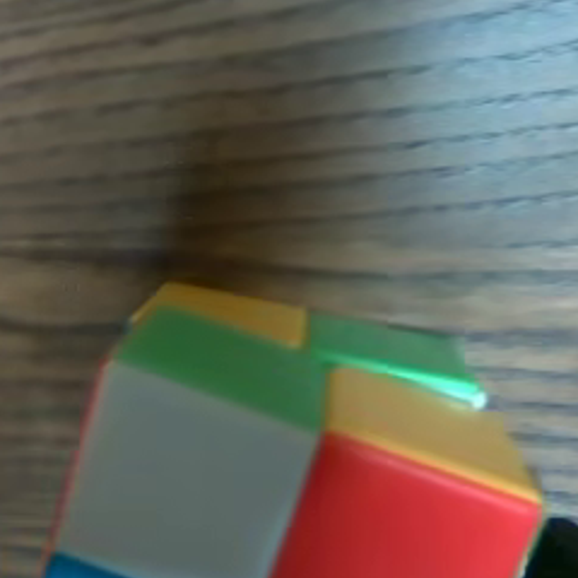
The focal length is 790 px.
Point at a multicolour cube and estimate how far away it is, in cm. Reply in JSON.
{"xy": [295, 533], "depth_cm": 8.6}
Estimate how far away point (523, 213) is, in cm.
12.3
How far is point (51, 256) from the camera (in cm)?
13.5
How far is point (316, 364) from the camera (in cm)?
10.6
